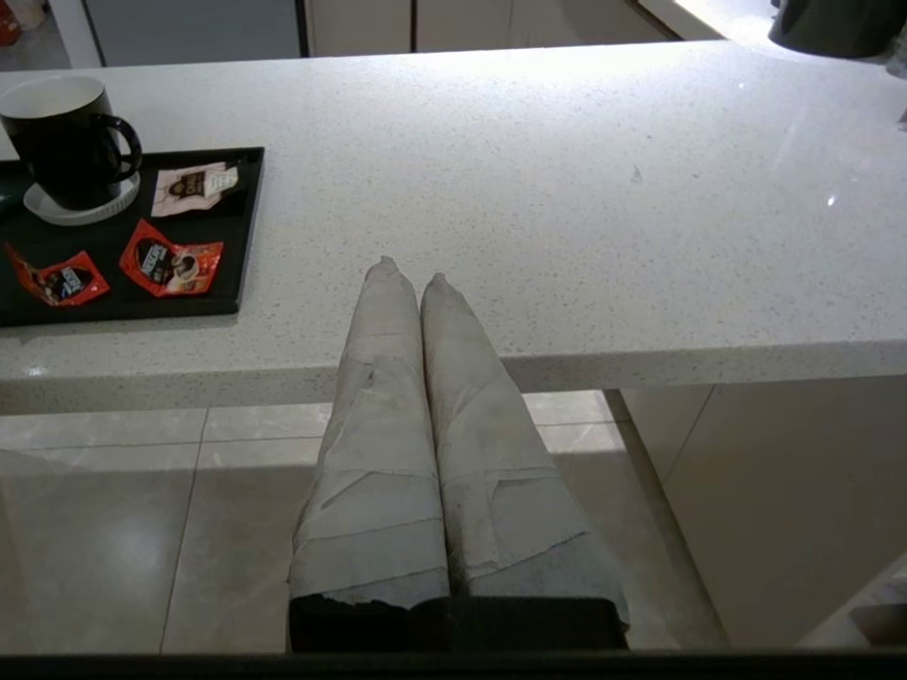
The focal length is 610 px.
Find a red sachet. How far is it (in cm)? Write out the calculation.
Pixel: (171, 270)
Edges: (124, 250), (213, 276)
Size in pixels = √((213 - 124)² + (276 - 250)²) = 93 px
Actual size ≈ 6.9 cm
Depth = focal length × actual size / size in pixels = 610 × 6.9 / 93 = 45.3 cm
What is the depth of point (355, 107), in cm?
70.1
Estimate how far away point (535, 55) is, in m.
0.792
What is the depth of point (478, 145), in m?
0.621
